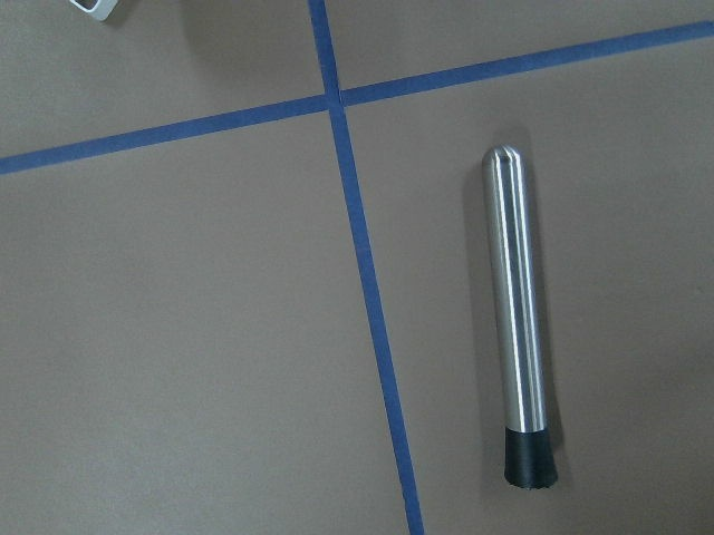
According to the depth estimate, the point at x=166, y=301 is 33.1 cm from the camera.
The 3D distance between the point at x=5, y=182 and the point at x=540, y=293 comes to 34.4 cm.
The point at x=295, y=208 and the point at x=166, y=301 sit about 10.1 cm from each other.
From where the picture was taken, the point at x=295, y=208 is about 32.5 cm away.
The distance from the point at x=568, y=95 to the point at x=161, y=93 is 24.9 cm.
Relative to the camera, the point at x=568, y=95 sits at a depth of 31.8 cm.
